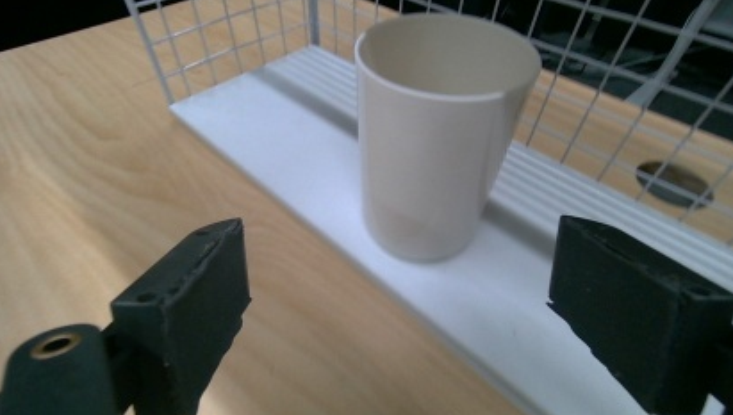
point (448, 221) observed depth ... 17.9 cm
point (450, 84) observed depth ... 18.8 cm
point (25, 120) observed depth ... 31.4 cm
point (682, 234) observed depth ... 22.2 cm
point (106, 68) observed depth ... 37.0 cm
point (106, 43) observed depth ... 40.5 cm
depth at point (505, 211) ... 23.1 cm
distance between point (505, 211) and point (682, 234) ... 10.1 cm
